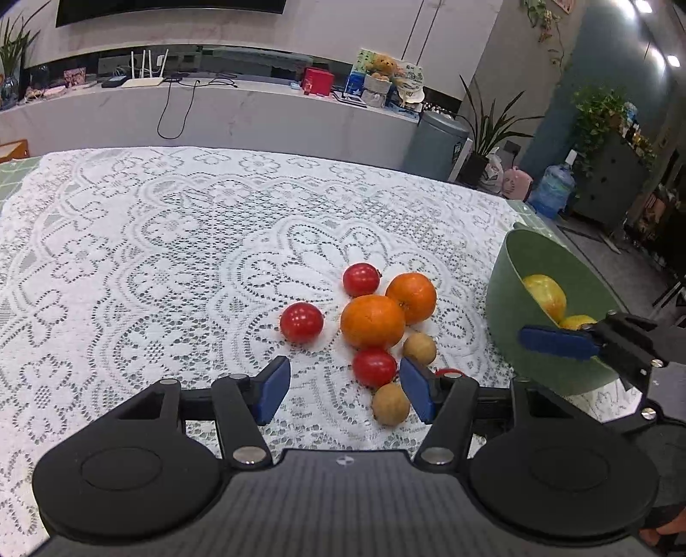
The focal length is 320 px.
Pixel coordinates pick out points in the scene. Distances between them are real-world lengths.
As the crow flies, the point at 272,327 to the point at 306,425 is 79 mm.
When the point at 231,387 and the point at 574,139 are compared by camera distance, the farther is the point at 574,139.
The point at 272,327 appears at a camera distance of 234 mm.
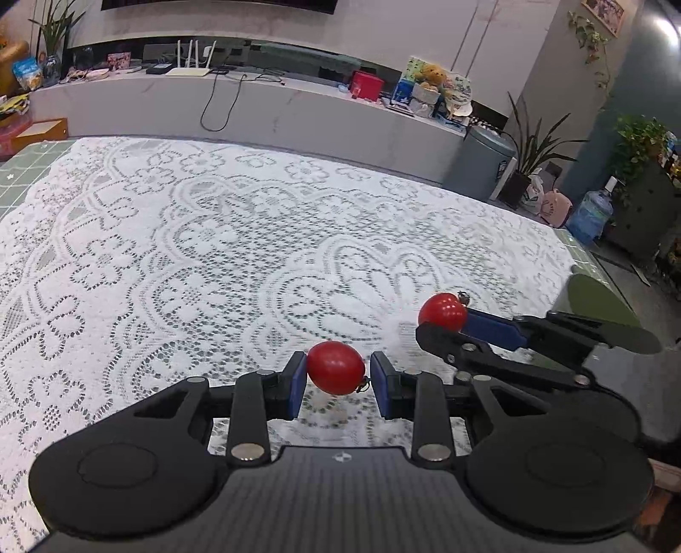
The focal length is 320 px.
As the crow flies, the point at 479,150 to the point at 579,446 is 1508 mm.
When the point at 579,446 and the point at 473,185 are compared by camera distance, the farther is the point at 473,185.
The point at 479,150 appears at a camera distance of 1278 mm.
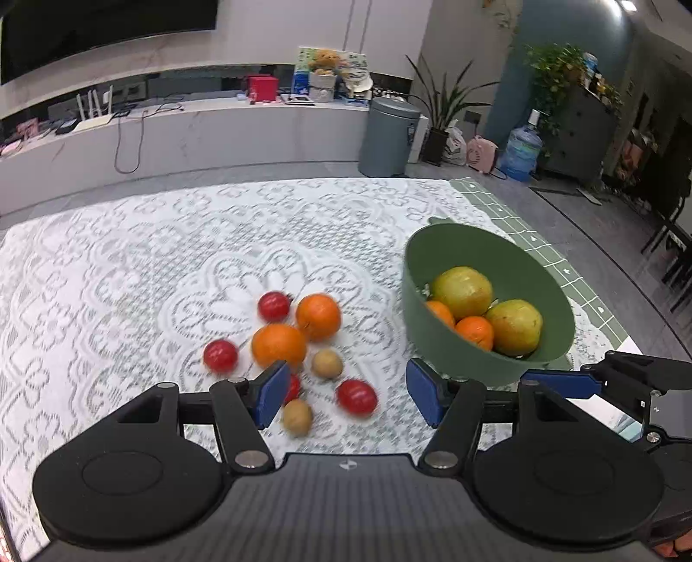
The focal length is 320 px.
As the crow flies, the point at 541,170 to the point at 198,98 is 2573 mm.
When the point at 475,91 and the point at 198,98 are compared by camera distance, the farther is the point at 475,91.
The point at 112,324 appears at a camera distance of 266 mm.
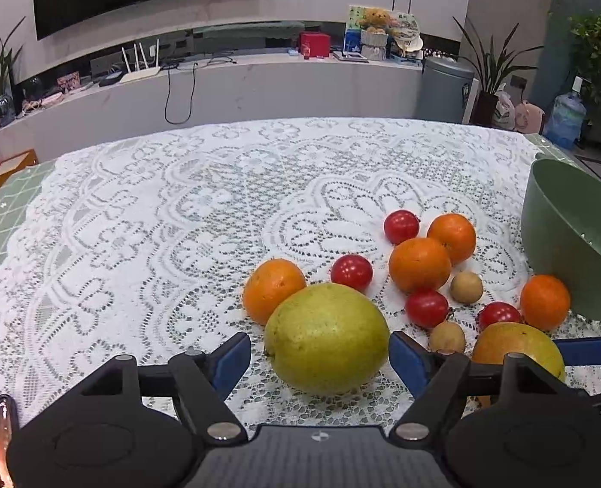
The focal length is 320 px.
As the crow flies, the point at 220,131 to the point at 515,362 is 466 mm.
When the point at 340,203 and the point at 296,297 are compared by camera distance, the farther is the point at 340,203.
The point at 408,254 appears at a camera distance of 216 mm.
